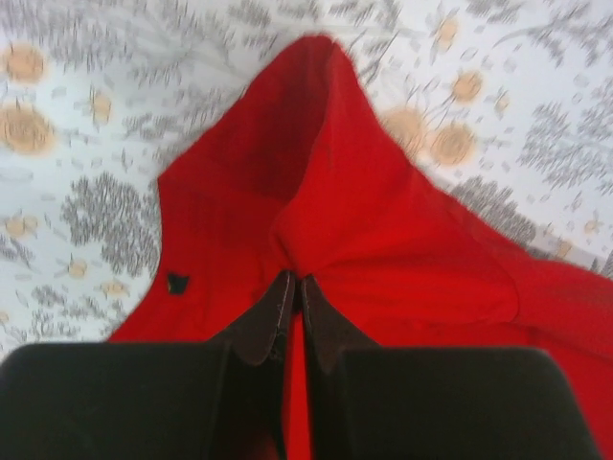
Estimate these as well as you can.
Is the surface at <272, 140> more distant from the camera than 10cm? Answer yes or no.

yes

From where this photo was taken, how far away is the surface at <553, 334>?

30.8cm

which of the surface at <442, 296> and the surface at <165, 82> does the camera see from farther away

the surface at <442, 296>

